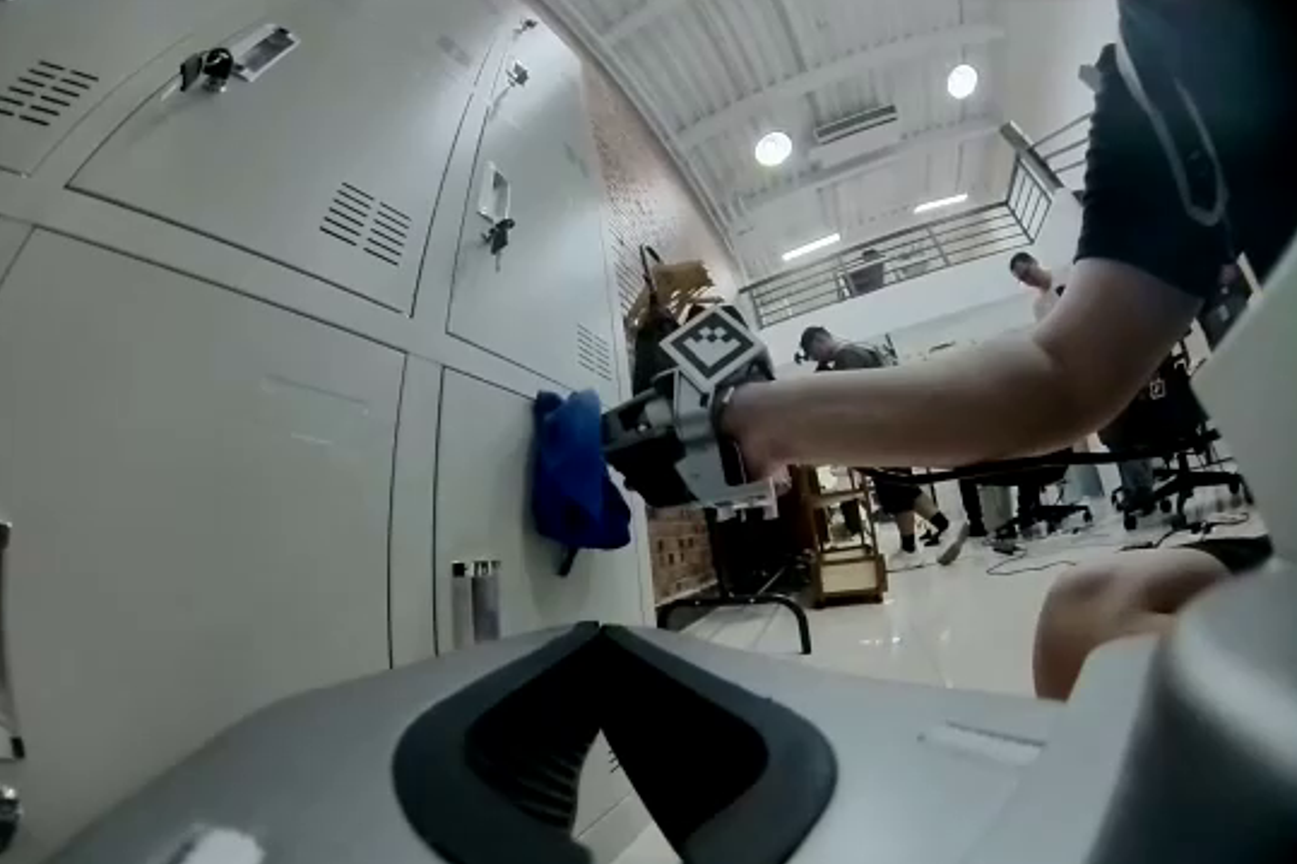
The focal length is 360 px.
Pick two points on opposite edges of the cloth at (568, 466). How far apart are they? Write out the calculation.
Real size ≈ 15.2 cm
Edges: (548, 393), (590, 546)
Size in pixels = sqrt((590 - 548)^2 + (546 - 393)^2) = 159 px
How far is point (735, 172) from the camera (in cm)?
397.2
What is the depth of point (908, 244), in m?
3.40
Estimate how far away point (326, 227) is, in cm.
20.8
